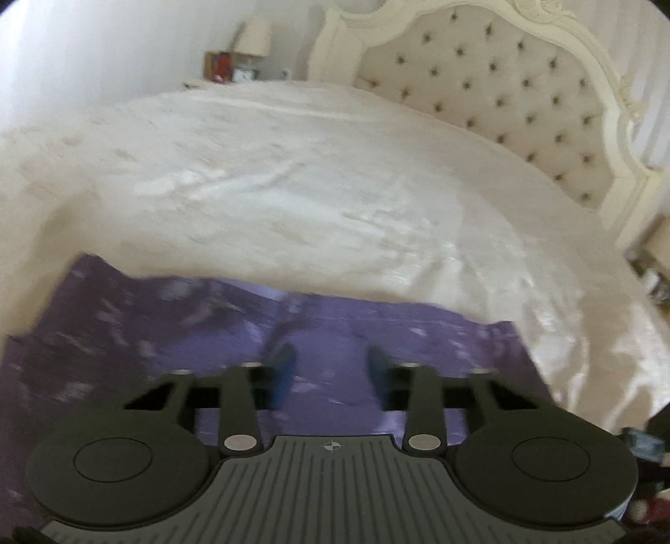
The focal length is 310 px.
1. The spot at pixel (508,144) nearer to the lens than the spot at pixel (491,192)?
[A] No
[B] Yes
[A]
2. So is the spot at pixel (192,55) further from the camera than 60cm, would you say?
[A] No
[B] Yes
[B]
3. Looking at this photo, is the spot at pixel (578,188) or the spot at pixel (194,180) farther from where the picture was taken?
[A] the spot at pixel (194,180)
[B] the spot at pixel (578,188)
[B]
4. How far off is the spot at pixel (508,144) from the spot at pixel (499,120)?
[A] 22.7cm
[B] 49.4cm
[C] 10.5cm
[C]
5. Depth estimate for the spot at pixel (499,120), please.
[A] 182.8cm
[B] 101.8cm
[B]
